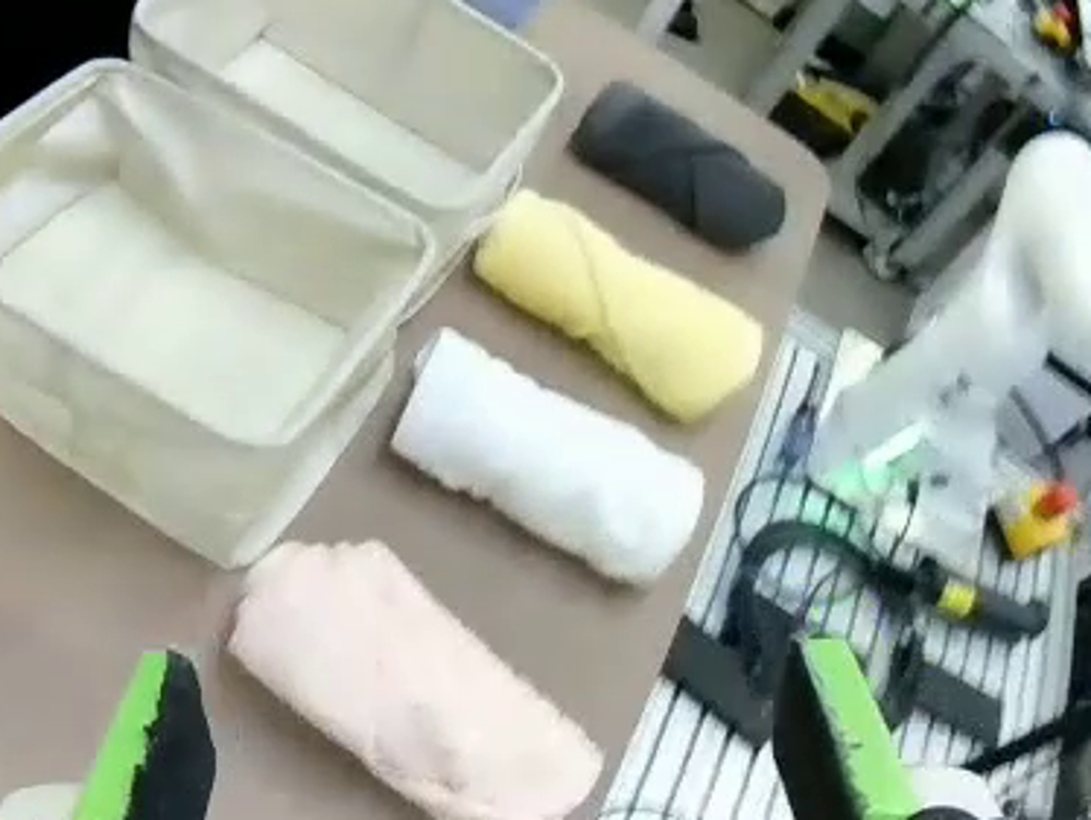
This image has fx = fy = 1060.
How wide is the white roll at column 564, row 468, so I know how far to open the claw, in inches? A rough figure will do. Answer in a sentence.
I'd put it at 4 inches.
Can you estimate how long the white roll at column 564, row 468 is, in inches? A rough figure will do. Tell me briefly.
Maybe 8 inches.
